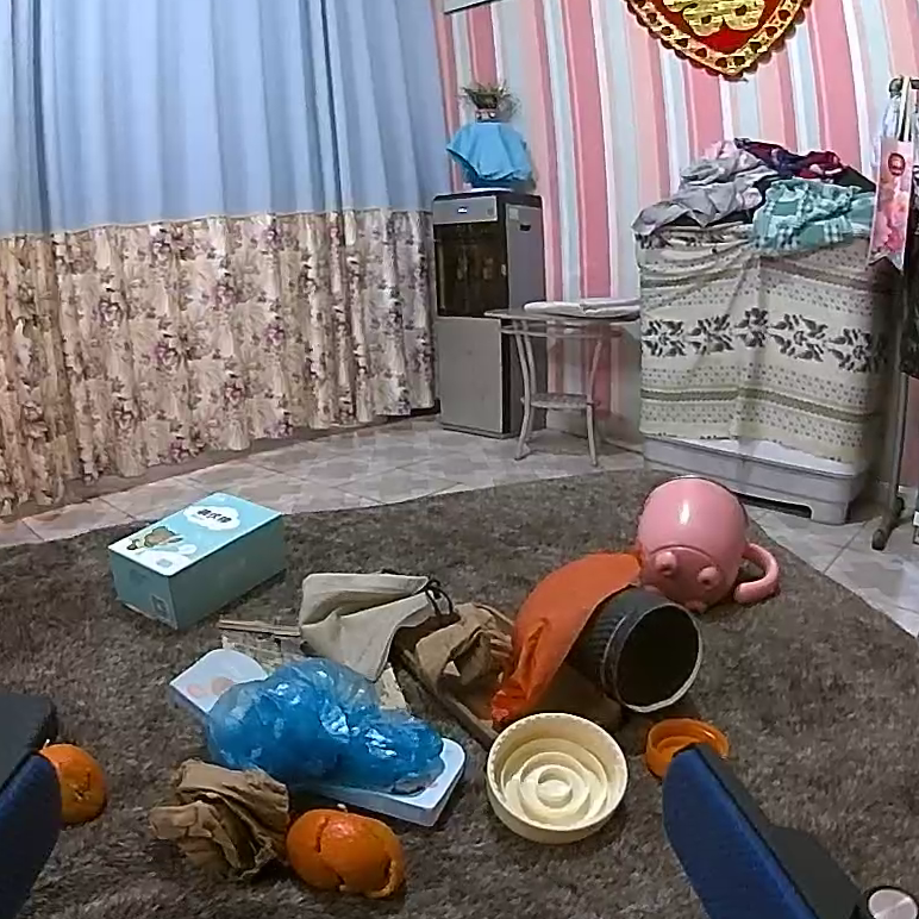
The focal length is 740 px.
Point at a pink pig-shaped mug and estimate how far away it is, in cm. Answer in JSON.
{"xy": [698, 566], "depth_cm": 43.9}
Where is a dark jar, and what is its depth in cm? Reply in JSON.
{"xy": [644, 649], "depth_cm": 34.6}
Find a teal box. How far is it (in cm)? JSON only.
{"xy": [198, 560], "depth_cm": 48.0}
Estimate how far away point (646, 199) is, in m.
2.474
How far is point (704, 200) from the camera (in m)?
1.862
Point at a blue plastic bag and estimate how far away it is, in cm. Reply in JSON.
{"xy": [317, 732], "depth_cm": 30.6}
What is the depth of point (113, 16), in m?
2.031
